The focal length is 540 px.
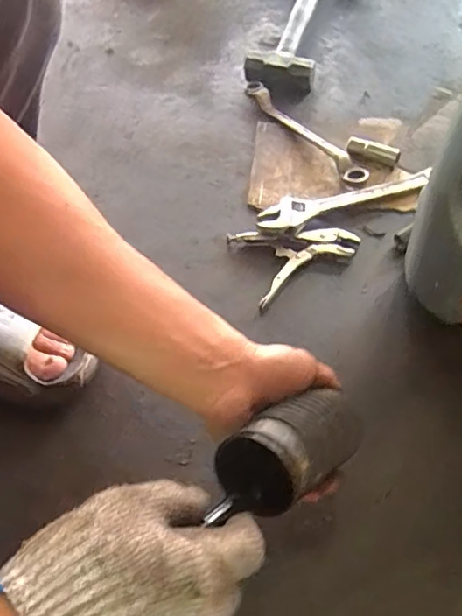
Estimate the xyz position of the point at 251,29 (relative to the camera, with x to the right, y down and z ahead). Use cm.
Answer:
(5.0, -51.7, 112.2)

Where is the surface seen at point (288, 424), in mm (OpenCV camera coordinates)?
(41, 83, 361)

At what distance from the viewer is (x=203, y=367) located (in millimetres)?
382

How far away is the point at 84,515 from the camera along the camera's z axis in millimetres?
253

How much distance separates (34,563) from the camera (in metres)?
0.231

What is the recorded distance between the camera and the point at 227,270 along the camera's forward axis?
2.456 ft

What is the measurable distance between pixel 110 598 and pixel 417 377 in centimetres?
46.3

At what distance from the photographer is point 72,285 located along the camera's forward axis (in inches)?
13.85

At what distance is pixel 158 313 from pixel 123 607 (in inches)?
7.61

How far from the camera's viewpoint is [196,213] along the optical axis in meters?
0.827

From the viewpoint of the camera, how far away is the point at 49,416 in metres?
0.626

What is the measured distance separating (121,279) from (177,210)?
49.6 centimetres

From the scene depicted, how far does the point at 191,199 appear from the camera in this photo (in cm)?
84.8

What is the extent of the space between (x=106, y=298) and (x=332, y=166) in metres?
0.571

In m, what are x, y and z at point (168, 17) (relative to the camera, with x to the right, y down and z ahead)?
(-0.113, -0.564, 1.200)

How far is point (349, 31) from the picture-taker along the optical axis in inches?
43.01
